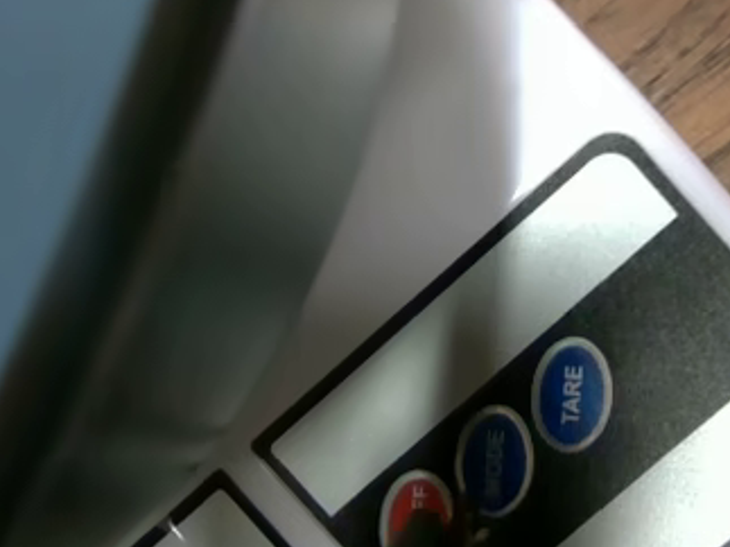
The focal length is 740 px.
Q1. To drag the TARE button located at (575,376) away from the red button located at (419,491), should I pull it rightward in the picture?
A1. yes

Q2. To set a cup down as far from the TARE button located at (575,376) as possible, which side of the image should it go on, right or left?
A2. left

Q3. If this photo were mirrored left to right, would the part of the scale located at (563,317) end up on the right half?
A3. no

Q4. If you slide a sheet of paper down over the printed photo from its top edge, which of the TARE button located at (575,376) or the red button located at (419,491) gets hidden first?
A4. the TARE button

